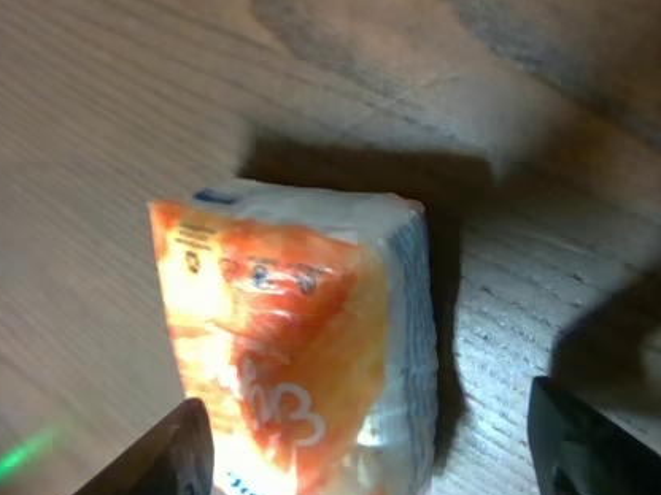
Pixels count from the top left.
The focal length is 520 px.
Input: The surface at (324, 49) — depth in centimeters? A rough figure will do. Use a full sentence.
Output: From where the picture was taken, the surface at (324, 49) is about 10 centimeters away.
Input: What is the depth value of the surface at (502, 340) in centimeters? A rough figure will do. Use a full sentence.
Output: The surface at (502, 340) has a depth from the camera of 10 centimeters.
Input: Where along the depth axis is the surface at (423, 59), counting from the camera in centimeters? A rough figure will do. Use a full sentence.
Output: The distance from the camera to the surface at (423, 59) is 9 centimeters.
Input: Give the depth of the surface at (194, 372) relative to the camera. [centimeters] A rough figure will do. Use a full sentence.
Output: Judging by eye, the surface at (194, 372) is 10 centimeters from the camera.
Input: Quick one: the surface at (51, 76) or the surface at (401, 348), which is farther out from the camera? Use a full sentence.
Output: Of the surface at (401, 348) and the surface at (51, 76), the camera is farther from the surface at (51, 76).
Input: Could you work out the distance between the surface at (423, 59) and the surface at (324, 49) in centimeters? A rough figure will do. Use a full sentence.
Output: Measured point to point, the surface at (423, 59) and the surface at (324, 49) are 2 centimeters apart.
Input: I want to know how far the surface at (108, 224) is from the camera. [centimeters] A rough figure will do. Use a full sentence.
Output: The surface at (108, 224) appears at a camera distance of 16 centimeters.
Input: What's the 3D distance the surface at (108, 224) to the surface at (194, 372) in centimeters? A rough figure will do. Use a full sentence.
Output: A string stretched from the surface at (108, 224) to the surface at (194, 372) would measure 8 centimeters.
